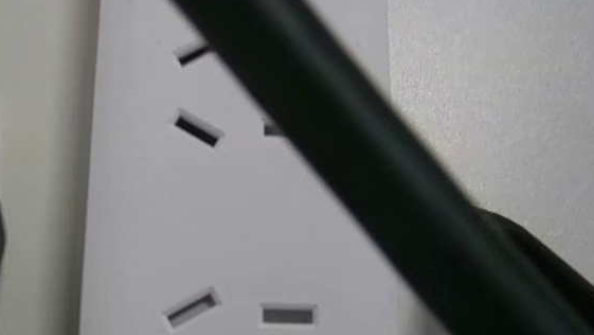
how far away is pixel <150, 316> from the camera in this shot
In centimetres, please. -> 10 cm
what depth is pixel <145, 173> at
In centimetres, please. -> 11 cm
Given 20 cm, is pixel <505, 170> nearer the camera than that? -> Yep
What depth does the camera see pixel <406, 49> at in centimetres? -> 16 cm
What's the camera depth reading for pixel <563, 113> in centimetres? -> 16 cm
If you stretched a string from pixel <406, 49> straight to pixel <145, 173>, how long would it be in centimetres? -> 7 cm
closer one? pixel <591, 241> / pixel <358, 280> -> Pixel <358, 280>
